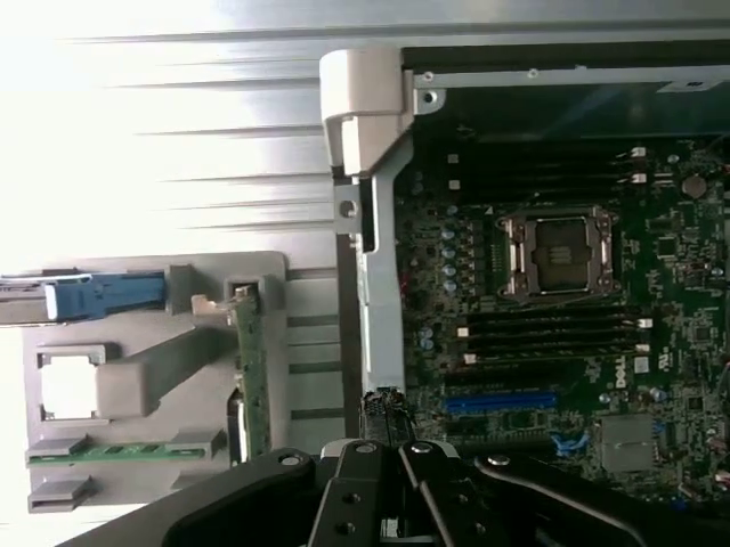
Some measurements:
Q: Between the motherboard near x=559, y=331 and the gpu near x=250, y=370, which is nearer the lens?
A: The gpu
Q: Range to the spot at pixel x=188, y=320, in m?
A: 0.368 meters
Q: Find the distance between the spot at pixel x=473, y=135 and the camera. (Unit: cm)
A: 33.1 centimeters
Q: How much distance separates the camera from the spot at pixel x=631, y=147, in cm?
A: 35.3 centimeters
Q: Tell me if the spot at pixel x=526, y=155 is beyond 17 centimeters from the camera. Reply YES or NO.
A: YES
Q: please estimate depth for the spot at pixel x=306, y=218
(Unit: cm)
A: 37.3 centimeters
